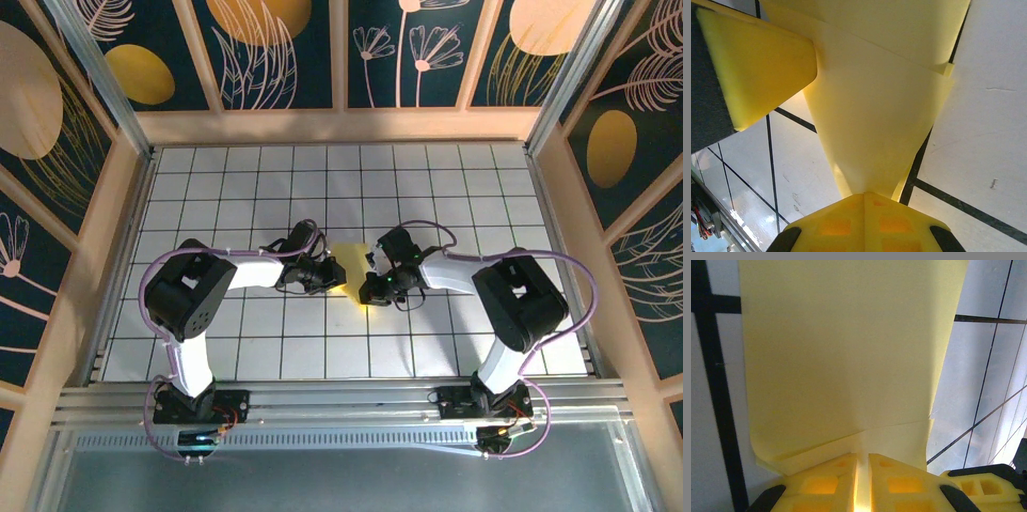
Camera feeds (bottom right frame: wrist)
Could you work out how far sideways the hand has to go to line up with the paper @ (848, 355)? Use a full sentence. Answer: Compared with the fingertips, the paper @ (848, 355) sits off to the side by 0.5 centimeters left.
Compute the up-down displacement of the paper @ (848, 355) from the gripper's pointing axis in the tool frame. Use a full sentence. Answer: In tool coordinates, the vertical delta from the gripper's pointing axis to the paper @ (848, 355) is 4.9 centimeters up.
